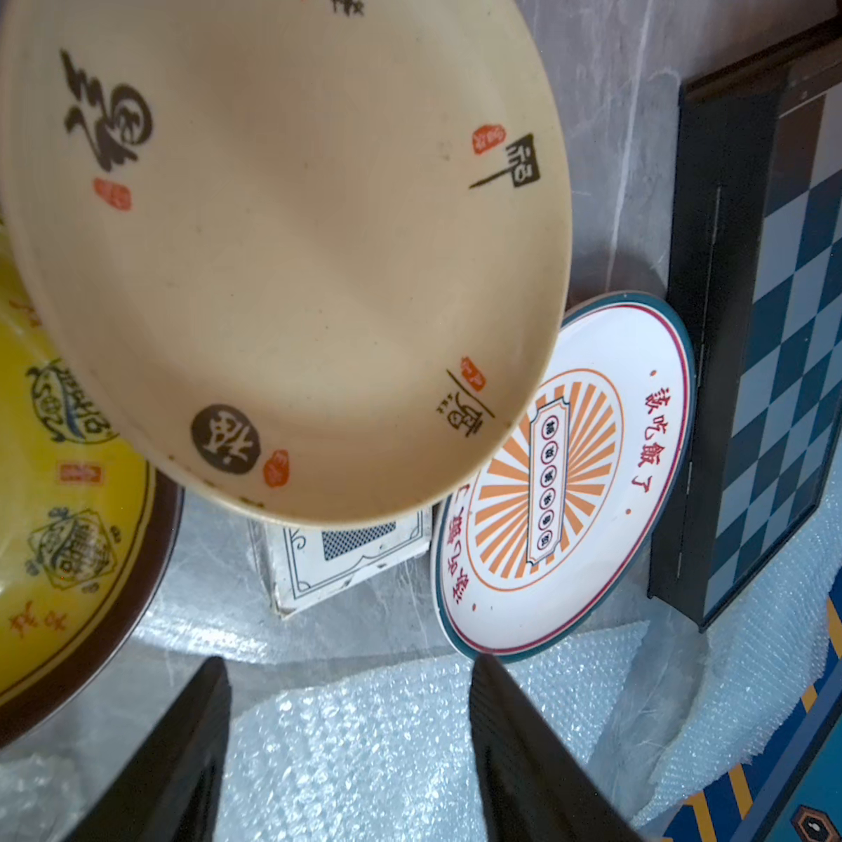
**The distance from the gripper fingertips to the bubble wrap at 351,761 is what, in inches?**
6.9 inches.

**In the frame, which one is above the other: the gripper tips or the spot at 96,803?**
The gripper tips.

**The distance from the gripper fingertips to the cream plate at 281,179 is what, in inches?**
4.5 inches.

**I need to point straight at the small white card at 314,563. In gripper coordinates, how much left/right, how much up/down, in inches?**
0.5 inches to the left and 0.9 inches down.

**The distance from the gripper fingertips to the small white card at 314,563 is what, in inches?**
2.4 inches.

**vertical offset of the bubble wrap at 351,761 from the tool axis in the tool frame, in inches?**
6.3 inches down.

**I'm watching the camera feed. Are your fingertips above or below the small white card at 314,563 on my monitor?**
Below.

